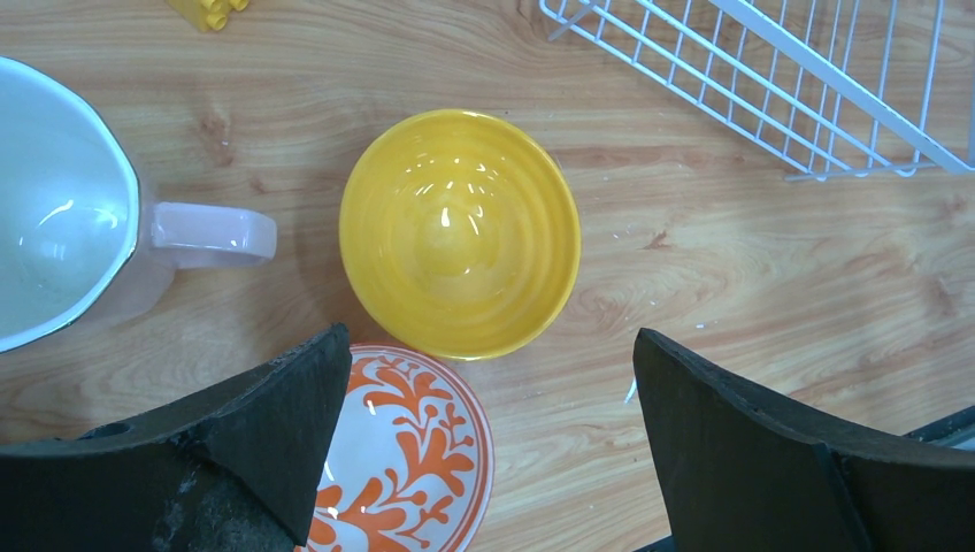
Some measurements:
[request] Is the arm lined up on the plain yellow bowl near (x=460, y=230), give or take 0.03 m? Format: JSON
[reply] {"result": false}
[request] How far is the plain yellow bowl near (x=460, y=230) from me, looking through this camera? I need it in m. Format: JSON
[reply] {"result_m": 0.279}
[request] How far apart sideways are the gripper tips and the pale pinkish cup, and in what direction? I need it in m. Format: JSON Use signs: + is right.
[reply] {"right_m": -0.193}
[request] Compute the lateral displacement of the red-and-white patterned bowl near (x=402, y=460) from the center of the fingertips. I need it in m. Format: JSON Use signs: + is right.
[reply] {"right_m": -0.047}
[request] How far must I push the gripper forward so the fingertips line up with the red-and-white patterned bowl near (x=402, y=460)? I need it in m. Format: JSON
[reply] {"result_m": 0.009}
